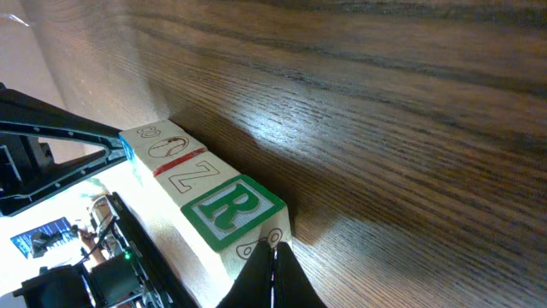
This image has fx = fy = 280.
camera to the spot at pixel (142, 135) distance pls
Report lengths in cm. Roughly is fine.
Depth: 16 cm.
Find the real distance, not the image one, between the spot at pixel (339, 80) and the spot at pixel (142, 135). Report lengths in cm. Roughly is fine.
Straight line: 13 cm.
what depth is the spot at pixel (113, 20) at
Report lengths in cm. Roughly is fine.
Approximately 20 cm.
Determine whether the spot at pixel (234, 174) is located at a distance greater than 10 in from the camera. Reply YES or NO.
NO
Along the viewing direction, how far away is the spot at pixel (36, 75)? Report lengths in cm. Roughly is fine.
Roughly 64 cm from the viewpoint.
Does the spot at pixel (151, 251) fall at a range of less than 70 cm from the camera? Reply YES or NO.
YES
